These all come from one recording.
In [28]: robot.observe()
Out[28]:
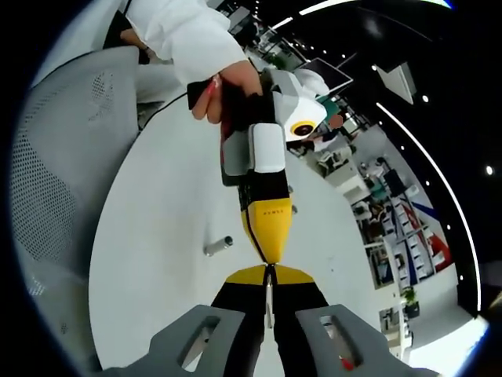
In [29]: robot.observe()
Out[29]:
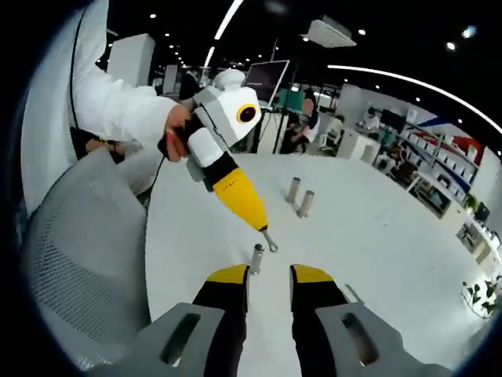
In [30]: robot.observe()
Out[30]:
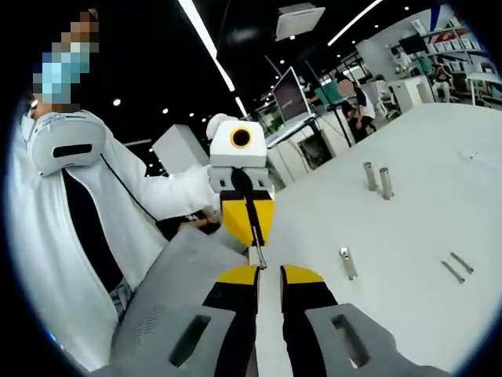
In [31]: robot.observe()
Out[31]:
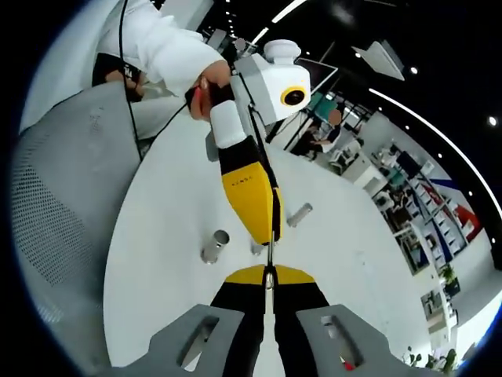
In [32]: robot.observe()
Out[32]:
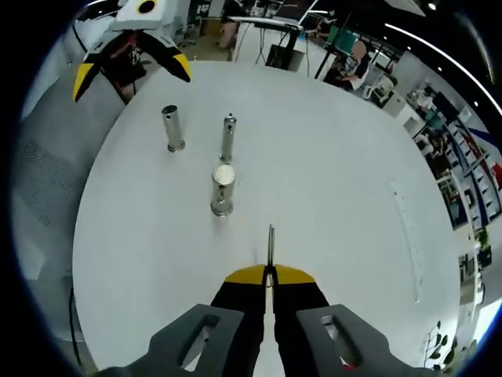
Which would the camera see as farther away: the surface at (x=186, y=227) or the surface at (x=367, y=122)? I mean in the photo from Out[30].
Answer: the surface at (x=367, y=122)
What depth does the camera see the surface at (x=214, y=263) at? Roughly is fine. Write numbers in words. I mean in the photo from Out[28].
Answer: twenty-three centimetres
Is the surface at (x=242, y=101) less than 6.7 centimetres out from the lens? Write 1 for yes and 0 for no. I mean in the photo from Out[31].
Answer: 0
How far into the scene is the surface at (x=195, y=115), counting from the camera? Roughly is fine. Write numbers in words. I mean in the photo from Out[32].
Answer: twenty-five centimetres
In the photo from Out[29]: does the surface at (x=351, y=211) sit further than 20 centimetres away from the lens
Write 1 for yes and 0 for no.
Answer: 1
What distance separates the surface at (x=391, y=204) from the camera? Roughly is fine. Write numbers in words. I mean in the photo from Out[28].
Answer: four hundred one centimetres
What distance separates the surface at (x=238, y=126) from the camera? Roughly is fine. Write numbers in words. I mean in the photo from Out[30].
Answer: twenty centimetres
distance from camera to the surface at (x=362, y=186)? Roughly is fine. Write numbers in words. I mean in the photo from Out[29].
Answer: sixty centimetres
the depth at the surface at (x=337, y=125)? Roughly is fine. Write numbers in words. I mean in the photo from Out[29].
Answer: three hundred nine centimetres
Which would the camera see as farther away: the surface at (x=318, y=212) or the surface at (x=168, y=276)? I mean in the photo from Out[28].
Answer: the surface at (x=318, y=212)
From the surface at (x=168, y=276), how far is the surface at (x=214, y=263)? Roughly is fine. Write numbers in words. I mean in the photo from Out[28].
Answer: eight centimetres
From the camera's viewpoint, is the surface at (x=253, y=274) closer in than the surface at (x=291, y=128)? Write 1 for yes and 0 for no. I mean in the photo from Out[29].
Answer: 1
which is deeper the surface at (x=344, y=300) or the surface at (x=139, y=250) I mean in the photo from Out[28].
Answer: the surface at (x=344, y=300)
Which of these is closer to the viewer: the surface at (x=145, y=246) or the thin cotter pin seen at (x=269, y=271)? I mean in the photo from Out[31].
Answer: the thin cotter pin seen at (x=269, y=271)
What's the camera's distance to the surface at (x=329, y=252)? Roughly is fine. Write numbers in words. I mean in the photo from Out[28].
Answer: fifty centimetres
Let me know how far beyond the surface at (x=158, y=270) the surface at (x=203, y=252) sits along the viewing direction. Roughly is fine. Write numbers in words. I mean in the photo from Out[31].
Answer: four centimetres
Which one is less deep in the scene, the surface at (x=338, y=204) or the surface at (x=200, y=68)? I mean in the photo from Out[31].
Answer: the surface at (x=200, y=68)
